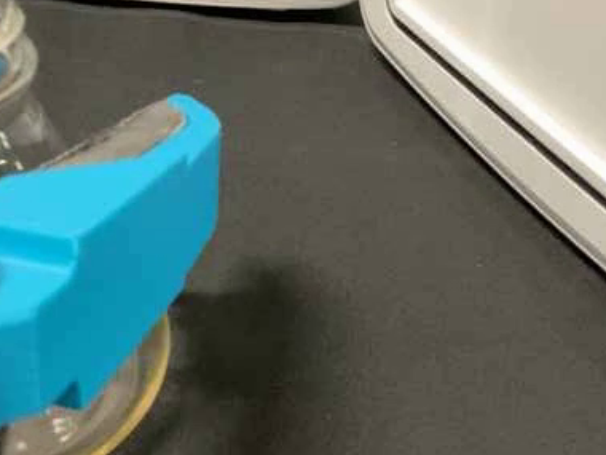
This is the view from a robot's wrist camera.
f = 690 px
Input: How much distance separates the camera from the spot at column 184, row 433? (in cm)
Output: 19.4cm
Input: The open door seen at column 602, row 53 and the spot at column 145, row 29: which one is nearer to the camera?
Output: The open door seen at column 602, row 53
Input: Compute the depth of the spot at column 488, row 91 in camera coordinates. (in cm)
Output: 27.5cm
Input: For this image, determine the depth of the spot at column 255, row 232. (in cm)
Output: 25.3cm
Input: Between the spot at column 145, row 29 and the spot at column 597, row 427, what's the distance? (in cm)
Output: 26.9cm
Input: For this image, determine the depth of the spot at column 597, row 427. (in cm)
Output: 20.5cm
